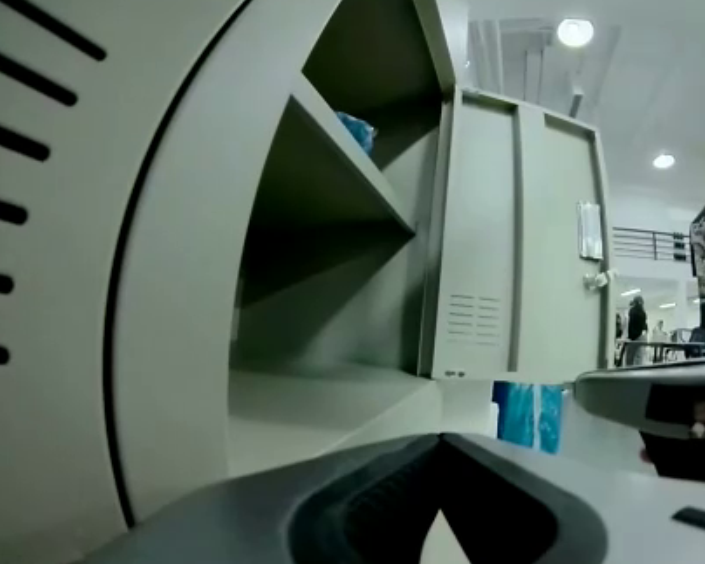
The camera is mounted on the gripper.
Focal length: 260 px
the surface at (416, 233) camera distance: 364 mm.
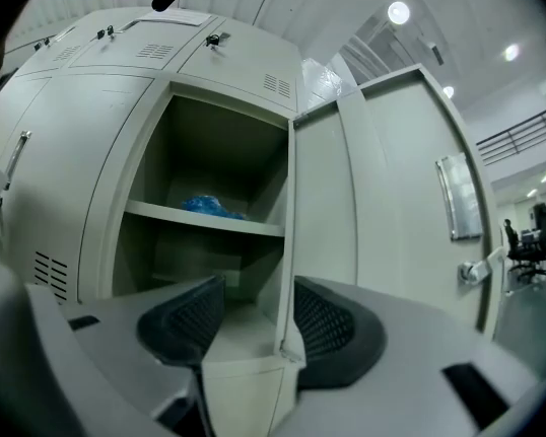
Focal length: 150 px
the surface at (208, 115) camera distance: 278 mm.
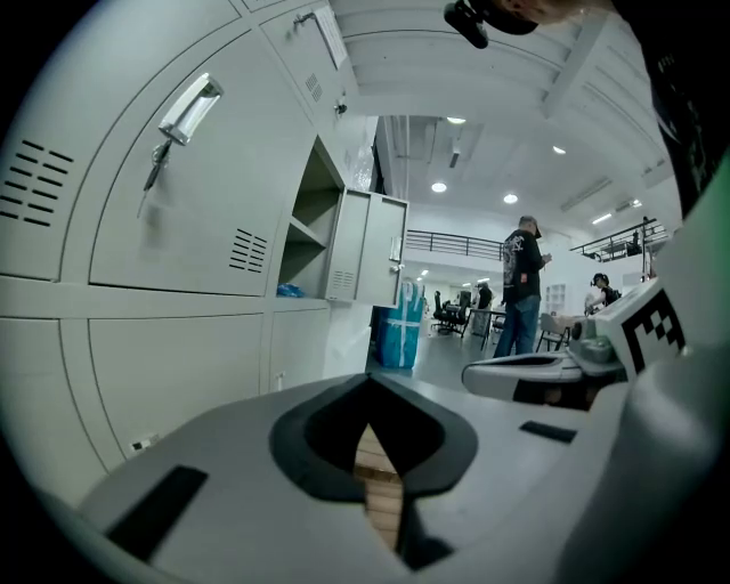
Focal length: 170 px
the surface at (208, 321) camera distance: 186 mm.
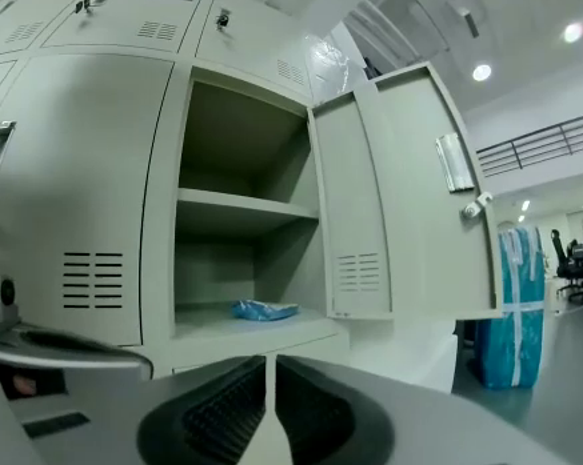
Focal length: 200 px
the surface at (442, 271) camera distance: 249 mm.
